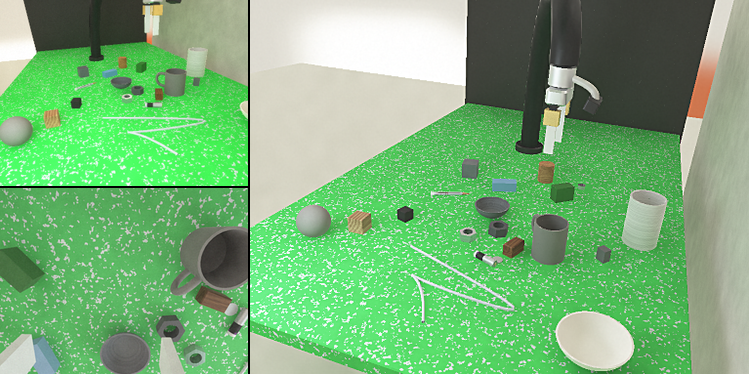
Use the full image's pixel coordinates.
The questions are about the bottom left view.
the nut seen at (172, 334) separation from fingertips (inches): 8.6
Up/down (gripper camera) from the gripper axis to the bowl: down
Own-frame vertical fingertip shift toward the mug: up
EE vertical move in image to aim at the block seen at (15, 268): up
